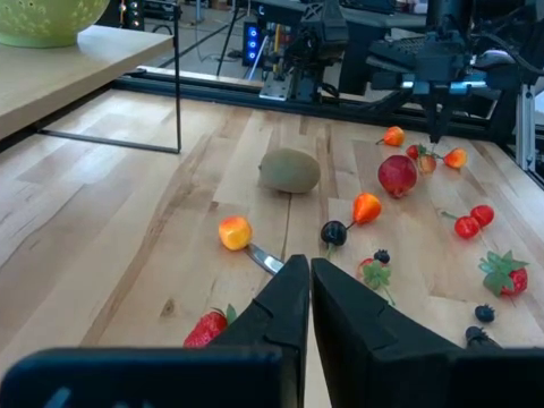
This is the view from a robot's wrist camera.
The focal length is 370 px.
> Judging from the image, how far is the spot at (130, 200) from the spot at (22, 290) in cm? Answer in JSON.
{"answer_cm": 14.1}
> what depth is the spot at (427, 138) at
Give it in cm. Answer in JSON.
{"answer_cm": 65.7}
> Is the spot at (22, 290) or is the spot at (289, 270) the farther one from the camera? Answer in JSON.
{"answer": "spot at (22, 290)"}
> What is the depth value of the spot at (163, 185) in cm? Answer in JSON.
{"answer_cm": 42.9}
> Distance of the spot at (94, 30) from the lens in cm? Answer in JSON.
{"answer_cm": 41.1}
